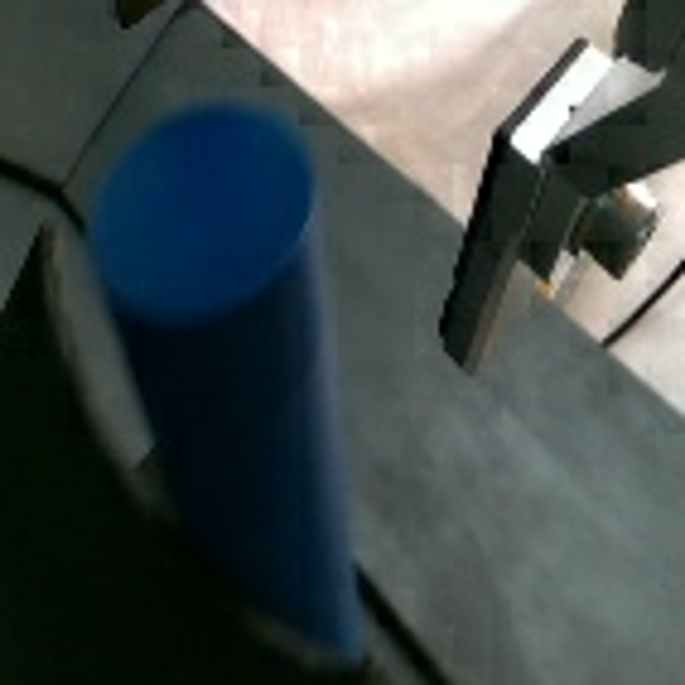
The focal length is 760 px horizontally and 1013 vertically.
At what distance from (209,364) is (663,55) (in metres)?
0.072

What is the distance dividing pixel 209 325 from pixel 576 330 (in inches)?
15.83

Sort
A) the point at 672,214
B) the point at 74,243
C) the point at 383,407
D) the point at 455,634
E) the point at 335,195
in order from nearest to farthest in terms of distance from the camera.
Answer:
1. the point at 455,634
2. the point at 383,407
3. the point at 74,243
4. the point at 335,195
5. the point at 672,214

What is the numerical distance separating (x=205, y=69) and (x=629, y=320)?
1.141 ft

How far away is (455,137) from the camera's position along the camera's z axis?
61.2 cm

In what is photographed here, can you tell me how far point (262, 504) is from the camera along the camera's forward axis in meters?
0.146

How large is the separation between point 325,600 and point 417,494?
0.778ft

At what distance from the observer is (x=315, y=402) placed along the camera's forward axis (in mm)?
142

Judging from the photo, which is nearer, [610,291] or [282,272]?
[282,272]

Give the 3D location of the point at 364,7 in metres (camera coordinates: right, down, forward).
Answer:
(0.019, -0.224, 0.667)

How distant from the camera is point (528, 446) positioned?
435mm

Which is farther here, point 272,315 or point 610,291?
point 610,291

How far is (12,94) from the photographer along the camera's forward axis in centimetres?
46.8

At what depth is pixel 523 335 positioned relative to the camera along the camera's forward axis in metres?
0.478

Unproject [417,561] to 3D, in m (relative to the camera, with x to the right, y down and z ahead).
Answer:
(0.036, 0.082, 0.392)

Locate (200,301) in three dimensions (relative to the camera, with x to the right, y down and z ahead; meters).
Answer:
(-0.022, -0.005, 0.116)

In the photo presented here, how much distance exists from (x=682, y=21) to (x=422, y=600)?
311mm

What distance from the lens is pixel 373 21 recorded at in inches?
26.00

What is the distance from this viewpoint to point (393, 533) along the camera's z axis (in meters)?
0.397

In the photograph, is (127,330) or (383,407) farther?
(383,407)

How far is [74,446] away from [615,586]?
304mm

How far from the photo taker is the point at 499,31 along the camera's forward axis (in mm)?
611

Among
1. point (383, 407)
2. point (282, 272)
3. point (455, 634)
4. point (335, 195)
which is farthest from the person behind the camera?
point (335, 195)
